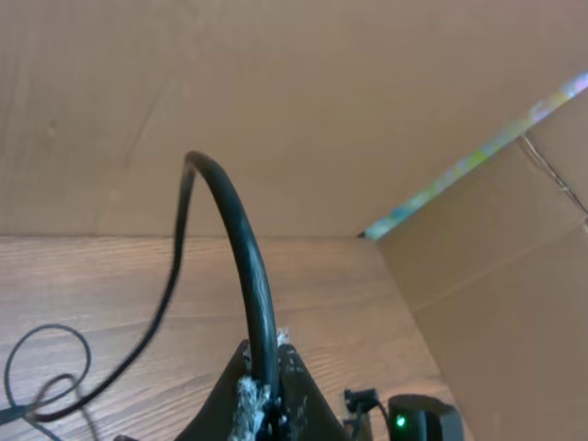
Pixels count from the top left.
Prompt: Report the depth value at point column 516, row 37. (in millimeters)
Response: Roughly 609 mm

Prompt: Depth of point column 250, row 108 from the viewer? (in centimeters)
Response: Roughly 53.1 cm

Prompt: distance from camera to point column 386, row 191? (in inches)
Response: Roughly 35.8 in

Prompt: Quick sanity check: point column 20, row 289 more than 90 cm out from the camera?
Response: Nope

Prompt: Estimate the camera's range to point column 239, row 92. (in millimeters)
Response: Roughly 499 mm

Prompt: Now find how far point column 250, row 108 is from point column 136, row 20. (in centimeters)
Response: Roughly 18.8 cm

